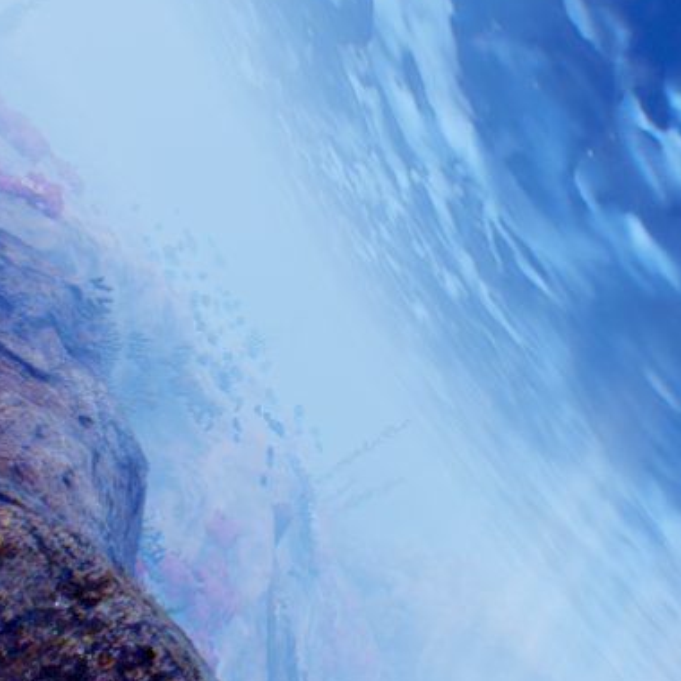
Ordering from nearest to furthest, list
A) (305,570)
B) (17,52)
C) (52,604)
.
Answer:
(52,604) < (305,570) < (17,52)

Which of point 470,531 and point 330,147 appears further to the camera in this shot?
point 470,531

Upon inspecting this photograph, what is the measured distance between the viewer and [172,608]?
1318 centimetres

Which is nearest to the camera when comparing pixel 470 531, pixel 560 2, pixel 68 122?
pixel 560 2

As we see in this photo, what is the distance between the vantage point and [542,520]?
99.7 feet

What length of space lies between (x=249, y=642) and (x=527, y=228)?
48.5 ft

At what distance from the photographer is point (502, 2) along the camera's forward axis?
10688mm

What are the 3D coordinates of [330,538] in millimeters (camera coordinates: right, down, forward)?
(-611, 12136, 34113)

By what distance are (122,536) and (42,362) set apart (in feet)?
6.61

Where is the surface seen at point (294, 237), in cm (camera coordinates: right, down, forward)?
(-576, -1262, 7283)

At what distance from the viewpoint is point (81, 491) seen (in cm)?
432

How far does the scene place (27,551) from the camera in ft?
7.49

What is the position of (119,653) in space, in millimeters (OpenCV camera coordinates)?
(-773, 1097, 1929)

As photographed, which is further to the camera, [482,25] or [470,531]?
[470,531]

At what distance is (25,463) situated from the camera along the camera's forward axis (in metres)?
4.04

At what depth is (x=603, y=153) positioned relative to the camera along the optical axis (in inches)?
404

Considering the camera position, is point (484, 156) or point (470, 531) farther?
point (470, 531)

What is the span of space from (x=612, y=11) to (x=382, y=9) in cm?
831

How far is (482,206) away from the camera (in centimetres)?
1608

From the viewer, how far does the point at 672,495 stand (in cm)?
1467

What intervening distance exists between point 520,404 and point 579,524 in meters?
6.30

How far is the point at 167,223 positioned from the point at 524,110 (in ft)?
218

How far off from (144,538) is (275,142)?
3573 centimetres
